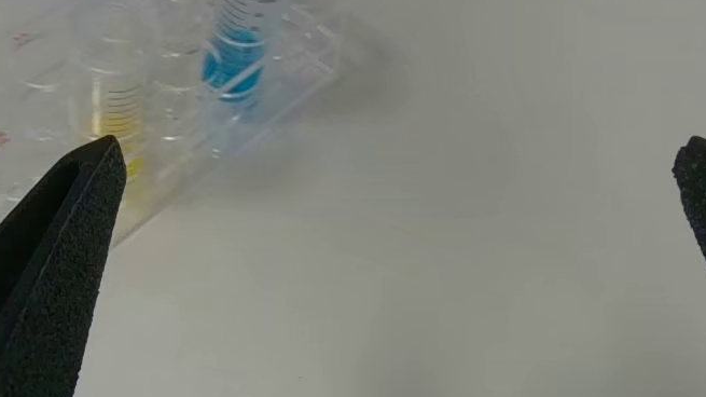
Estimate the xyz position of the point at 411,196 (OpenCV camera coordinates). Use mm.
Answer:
(30, -1, 362)

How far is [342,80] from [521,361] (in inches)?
7.19

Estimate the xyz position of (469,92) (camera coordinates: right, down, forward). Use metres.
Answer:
(0.069, -0.063, 0.412)

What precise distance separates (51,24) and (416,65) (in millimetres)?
211

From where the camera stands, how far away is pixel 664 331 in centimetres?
34.2

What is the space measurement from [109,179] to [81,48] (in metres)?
0.30

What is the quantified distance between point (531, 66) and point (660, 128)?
3.36 inches

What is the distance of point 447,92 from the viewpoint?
1.341ft

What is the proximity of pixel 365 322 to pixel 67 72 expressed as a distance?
8.13 inches

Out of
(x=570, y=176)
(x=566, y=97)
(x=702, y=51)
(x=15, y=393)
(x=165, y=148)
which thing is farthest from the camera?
(x=702, y=51)

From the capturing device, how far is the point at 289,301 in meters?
0.32

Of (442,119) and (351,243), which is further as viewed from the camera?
(442,119)

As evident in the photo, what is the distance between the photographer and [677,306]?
351mm

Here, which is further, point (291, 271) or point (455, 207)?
point (455, 207)

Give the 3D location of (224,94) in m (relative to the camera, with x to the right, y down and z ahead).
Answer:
(-0.062, -0.050, 0.335)

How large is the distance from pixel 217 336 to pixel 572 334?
0.17 meters

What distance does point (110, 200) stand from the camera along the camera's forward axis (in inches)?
4.45

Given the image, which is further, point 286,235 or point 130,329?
point 286,235

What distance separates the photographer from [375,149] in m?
0.38

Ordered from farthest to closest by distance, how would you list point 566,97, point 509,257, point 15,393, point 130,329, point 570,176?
point 566,97 → point 570,176 → point 509,257 → point 130,329 → point 15,393

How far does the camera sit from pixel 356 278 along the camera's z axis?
1.080 ft

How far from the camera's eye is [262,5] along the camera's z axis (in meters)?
0.28

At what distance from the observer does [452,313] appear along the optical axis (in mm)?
328
